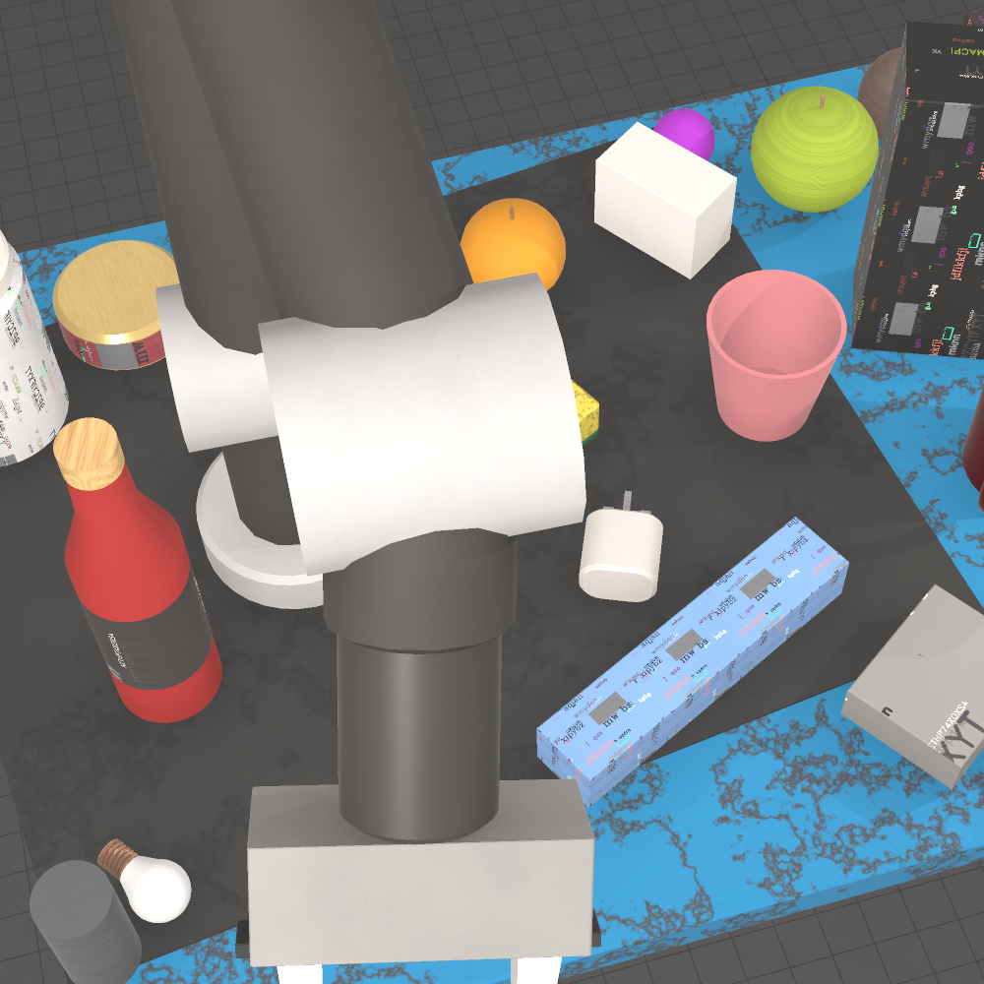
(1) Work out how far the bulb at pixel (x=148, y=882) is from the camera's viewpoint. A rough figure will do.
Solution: about 0.96 m
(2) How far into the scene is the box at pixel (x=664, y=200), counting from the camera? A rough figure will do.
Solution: about 1.17 m
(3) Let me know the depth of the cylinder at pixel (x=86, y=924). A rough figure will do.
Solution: about 0.90 m
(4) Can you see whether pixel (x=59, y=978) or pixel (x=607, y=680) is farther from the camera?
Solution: pixel (x=59, y=978)
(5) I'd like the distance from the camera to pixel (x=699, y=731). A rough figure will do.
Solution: about 1.03 m
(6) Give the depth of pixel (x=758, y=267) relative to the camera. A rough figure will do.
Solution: about 1.22 m
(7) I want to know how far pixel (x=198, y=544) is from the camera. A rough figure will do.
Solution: about 1.11 m
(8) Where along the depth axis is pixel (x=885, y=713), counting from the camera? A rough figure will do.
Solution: about 1.00 m
